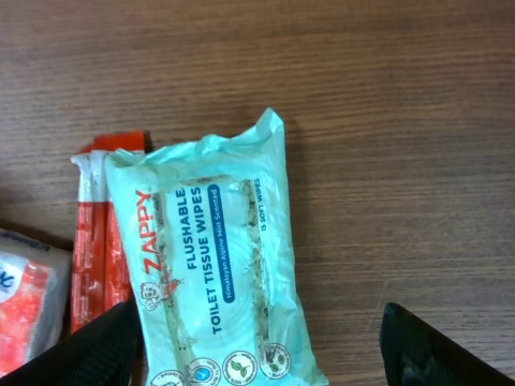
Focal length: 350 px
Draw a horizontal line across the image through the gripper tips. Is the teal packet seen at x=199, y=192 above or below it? above
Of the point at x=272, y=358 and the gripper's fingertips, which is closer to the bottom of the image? the point at x=272, y=358
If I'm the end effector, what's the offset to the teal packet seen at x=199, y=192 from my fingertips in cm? 2.4 centimetres to the left, 1.4 centimetres up, 5.2 centimetres forward
